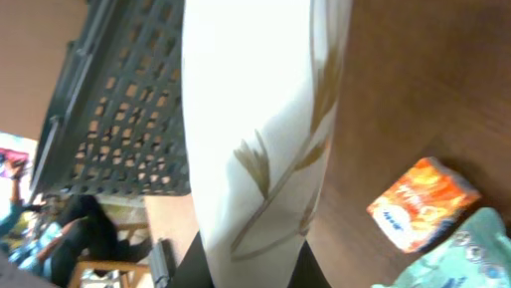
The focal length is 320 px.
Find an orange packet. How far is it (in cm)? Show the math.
Pixel: (416, 210)
Edge pixels: (388, 235), (456, 173)
Size in pixels = sqrt((456 - 388)^2 + (235 - 173)^2) = 92 px
True size ≈ 8.0 cm
Depth = focal length * true size / size in pixels = 320 * 8.0 / 92 = 27.8 cm
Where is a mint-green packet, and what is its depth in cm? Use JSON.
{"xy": [468, 270], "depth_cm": 22.3}
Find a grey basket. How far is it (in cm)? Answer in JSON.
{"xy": [110, 150], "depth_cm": 45.4}
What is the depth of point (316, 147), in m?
0.07
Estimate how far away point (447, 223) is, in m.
0.27
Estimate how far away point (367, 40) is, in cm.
41.2
